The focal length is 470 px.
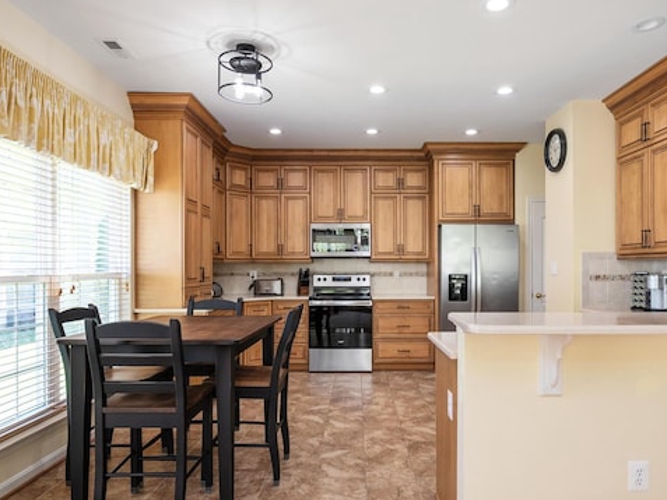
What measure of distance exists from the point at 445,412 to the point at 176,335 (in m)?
1.23

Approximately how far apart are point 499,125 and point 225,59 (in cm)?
270

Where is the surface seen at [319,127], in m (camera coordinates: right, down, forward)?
(-0.13, -1.22, 4.77)

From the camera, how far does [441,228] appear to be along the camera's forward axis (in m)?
5.18

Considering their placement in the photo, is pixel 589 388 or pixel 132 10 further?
pixel 132 10

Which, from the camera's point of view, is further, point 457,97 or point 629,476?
point 457,97

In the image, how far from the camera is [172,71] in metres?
3.47

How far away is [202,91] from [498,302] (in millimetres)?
3593

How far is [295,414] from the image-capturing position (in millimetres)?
3823

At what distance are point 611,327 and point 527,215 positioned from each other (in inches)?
158

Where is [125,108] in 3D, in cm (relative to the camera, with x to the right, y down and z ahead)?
(-164, -112, 386)

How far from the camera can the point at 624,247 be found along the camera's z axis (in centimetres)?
366

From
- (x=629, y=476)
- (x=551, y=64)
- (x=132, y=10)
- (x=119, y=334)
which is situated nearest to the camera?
(x=629, y=476)

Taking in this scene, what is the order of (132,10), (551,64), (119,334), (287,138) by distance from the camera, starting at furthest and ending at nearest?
(287,138) > (551,64) > (132,10) > (119,334)

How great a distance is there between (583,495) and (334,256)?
4083mm

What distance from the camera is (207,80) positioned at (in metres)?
3.61

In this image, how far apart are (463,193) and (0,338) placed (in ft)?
14.3

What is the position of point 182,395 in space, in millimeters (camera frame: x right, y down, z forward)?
(-652, 636, 2038)

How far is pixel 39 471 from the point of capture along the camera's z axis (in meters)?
2.74

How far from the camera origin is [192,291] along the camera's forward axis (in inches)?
166

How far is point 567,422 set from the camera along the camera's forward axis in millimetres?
1718

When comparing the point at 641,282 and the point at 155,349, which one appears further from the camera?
the point at 641,282

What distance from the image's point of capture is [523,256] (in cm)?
527
